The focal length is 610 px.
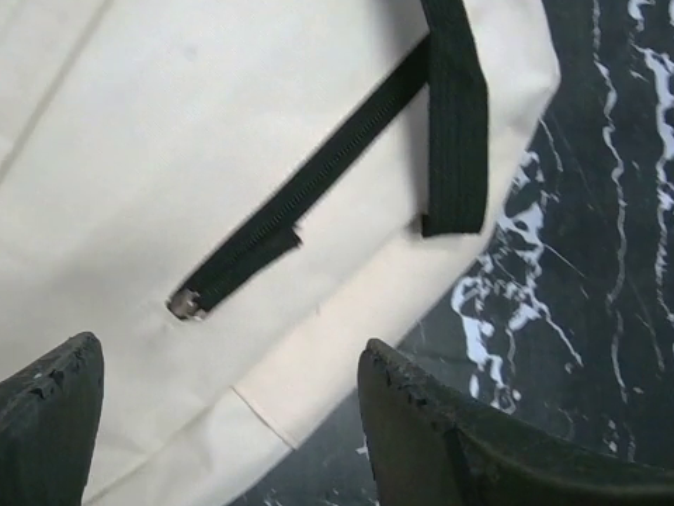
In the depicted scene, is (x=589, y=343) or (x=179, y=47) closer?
(x=179, y=47)

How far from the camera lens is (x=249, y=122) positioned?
0.227 meters

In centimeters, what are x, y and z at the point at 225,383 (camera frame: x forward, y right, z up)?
(25.7, -4.9, -5.6)

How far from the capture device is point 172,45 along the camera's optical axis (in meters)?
0.212

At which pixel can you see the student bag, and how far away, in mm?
[75, 145], 208 mm

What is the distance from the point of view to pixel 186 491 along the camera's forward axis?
10.21 inches

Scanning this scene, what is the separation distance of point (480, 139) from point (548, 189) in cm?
13.1

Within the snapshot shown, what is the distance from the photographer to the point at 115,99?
210 mm

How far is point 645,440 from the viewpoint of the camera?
0.387m

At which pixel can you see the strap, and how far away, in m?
(457, 76), 0.230 m

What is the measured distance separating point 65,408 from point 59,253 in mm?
121

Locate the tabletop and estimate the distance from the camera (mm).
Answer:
(636, 359), 383 mm

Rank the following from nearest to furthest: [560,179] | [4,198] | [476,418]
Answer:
[476,418]
[4,198]
[560,179]

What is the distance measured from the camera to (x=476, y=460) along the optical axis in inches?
3.14

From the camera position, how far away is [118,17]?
8.06 inches

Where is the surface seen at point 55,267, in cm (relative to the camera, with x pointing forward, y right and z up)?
(21.5, -10.6, -0.5)

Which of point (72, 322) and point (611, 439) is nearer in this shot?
point (72, 322)

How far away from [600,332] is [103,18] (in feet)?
1.026

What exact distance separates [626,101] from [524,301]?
0.415ft

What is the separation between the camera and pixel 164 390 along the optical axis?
247mm
